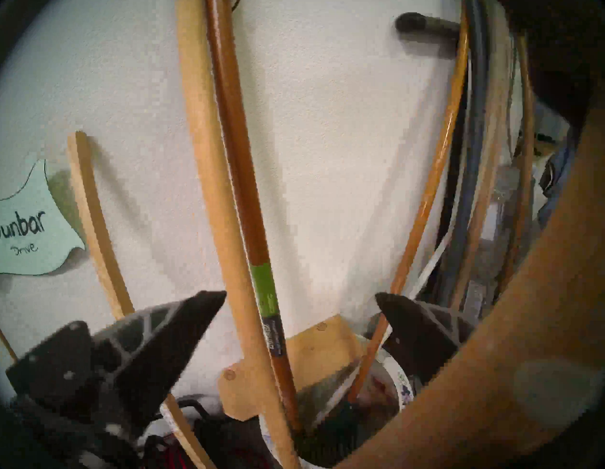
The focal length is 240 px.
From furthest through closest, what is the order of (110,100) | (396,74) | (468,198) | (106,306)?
1. (468,198)
2. (396,74)
3. (106,306)
4. (110,100)

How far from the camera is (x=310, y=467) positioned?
39.8 cm

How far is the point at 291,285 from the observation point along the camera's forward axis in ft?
1.80

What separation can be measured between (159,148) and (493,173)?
2.266 ft

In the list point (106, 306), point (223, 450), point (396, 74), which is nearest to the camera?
point (106, 306)

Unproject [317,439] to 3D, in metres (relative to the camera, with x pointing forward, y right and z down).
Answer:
(0.584, 0.046, 0.589)

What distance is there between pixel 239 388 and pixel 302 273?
323 millimetres

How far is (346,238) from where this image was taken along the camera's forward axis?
1.857 feet

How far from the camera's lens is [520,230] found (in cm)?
60.0

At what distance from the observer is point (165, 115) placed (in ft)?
0.93

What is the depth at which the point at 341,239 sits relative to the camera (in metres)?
0.56

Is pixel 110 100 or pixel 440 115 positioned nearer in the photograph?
pixel 110 100

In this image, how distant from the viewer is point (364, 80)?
399mm

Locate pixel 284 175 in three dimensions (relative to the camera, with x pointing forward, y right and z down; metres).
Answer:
(0.411, -0.032, -0.105)

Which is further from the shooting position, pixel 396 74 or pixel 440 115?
pixel 440 115

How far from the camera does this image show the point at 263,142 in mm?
368

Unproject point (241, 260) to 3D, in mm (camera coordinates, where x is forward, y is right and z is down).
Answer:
(248, -65, 28)

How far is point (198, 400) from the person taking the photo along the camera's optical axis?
1.948 feet

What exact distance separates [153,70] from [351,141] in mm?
347

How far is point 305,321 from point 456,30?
77.0cm

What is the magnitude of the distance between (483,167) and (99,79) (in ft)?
2.38

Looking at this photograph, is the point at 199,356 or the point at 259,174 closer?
the point at 259,174

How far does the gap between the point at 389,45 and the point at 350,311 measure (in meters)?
0.70
